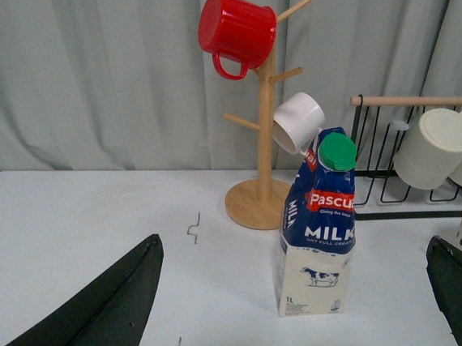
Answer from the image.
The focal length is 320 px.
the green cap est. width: 0.03 m.
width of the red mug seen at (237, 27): 0.09 m.
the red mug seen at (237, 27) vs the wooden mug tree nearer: The red mug.
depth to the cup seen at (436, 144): 0.41 m.
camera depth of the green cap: 0.26 m.
